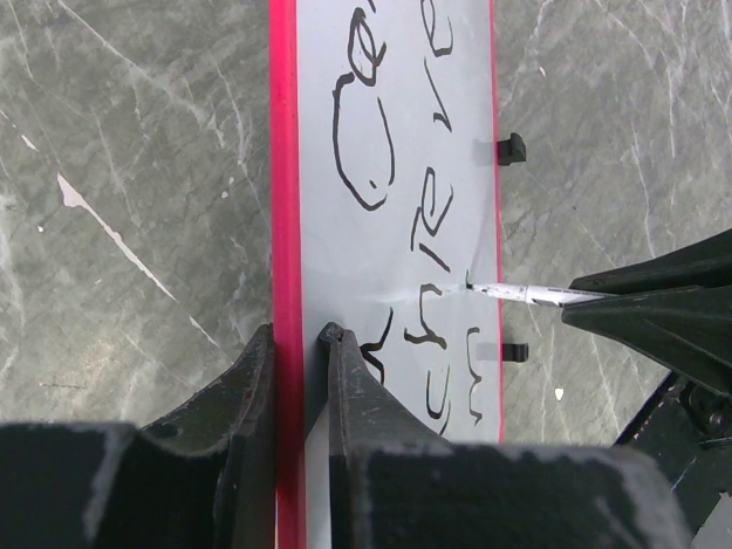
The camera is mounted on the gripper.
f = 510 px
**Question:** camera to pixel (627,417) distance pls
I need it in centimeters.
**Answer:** 44.8 centimeters

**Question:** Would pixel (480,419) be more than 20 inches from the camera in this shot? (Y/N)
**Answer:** N

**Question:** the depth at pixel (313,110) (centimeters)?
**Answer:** 13.8 centimeters

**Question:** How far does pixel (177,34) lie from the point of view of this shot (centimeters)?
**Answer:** 31.7 centimeters

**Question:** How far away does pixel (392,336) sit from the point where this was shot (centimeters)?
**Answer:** 18.7 centimeters

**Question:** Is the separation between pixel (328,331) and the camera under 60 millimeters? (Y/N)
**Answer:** N

